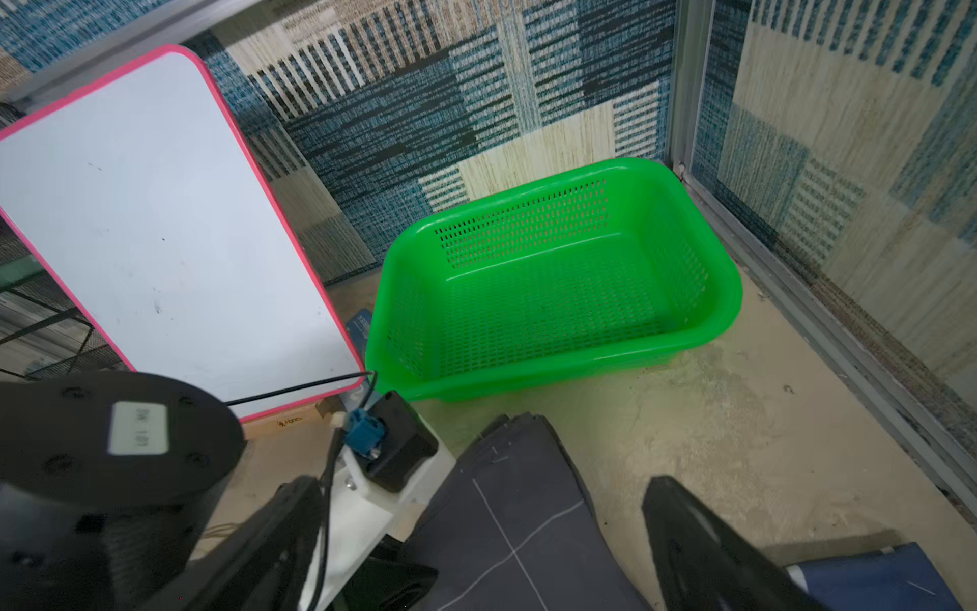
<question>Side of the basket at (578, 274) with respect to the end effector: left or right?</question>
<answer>Right.</answer>
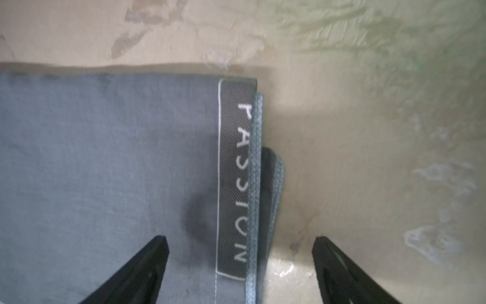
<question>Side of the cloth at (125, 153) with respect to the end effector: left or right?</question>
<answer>Left.</answer>
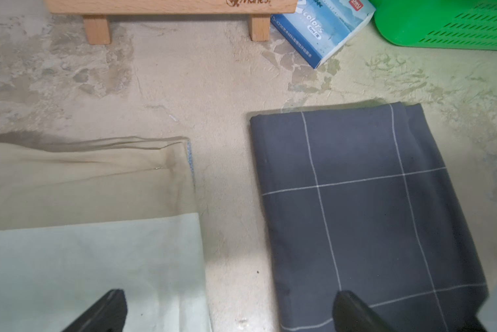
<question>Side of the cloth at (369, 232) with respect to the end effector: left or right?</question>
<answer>Right.</answer>
